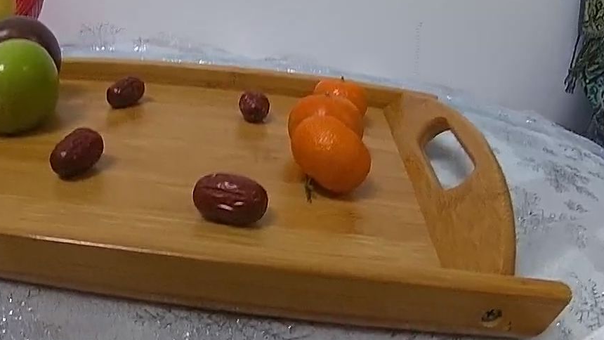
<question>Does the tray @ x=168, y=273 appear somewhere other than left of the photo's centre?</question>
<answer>No</answer>
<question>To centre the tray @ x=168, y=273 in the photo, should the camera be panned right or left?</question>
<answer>Left</answer>
